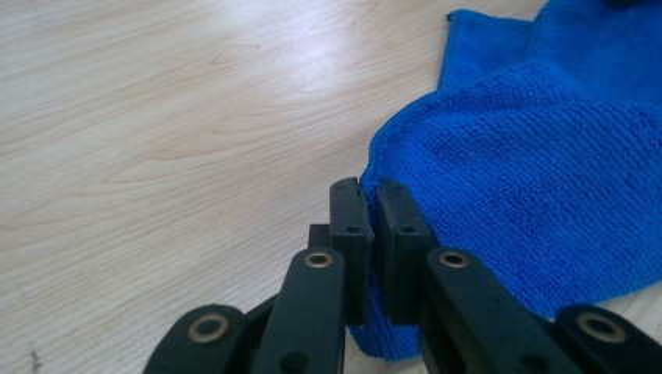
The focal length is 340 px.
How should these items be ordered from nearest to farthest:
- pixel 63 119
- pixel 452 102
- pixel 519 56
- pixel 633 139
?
pixel 633 139 < pixel 452 102 < pixel 63 119 < pixel 519 56

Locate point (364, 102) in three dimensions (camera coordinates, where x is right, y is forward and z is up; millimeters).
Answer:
(18, 189, 47)

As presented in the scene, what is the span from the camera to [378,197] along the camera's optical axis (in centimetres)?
9.6

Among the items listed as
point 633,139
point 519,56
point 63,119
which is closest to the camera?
point 633,139

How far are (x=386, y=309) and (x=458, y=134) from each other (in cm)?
7.6

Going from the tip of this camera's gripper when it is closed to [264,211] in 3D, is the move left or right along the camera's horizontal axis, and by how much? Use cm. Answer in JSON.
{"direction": "left", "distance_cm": 3.9}

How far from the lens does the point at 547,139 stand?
12.2cm

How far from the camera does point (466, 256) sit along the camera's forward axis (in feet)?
0.232

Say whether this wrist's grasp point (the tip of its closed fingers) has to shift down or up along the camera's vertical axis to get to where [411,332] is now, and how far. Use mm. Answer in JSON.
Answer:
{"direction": "down", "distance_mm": 33}

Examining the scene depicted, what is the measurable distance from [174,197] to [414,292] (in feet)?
0.384

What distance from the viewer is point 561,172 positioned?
0.116 metres

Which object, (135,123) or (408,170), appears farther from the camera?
(135,123)

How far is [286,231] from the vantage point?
0.144m

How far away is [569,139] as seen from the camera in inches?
4.64

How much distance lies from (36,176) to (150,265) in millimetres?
75

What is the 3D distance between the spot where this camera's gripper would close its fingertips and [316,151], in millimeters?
62

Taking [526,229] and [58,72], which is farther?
[58,72]

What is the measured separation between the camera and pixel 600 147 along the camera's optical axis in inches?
4.50

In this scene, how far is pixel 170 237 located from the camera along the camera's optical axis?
5.52 inches

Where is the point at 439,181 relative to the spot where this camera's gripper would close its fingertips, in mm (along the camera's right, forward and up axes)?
(29, 9, 9)

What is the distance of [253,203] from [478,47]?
0.568 ft

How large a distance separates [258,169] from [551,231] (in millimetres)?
122

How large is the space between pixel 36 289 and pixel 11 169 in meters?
0.066

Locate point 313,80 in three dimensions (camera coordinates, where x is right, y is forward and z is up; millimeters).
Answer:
(-11, 197, 62)

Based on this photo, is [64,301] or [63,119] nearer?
[64,301]

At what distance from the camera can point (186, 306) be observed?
0.125 m

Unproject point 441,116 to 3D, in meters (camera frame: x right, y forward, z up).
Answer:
(0.044, 0.135, 0.028)
